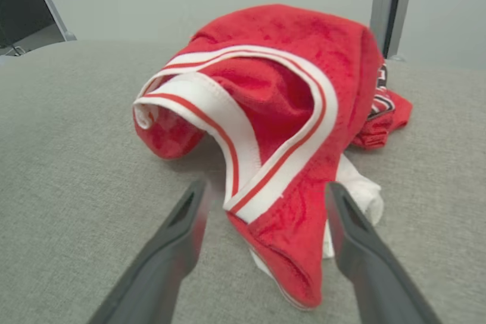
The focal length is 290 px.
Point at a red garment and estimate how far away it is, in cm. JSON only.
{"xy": [268, 83], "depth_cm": 15.1}
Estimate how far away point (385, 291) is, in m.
0.068
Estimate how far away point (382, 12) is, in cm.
57.1
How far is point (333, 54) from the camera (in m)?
0.160
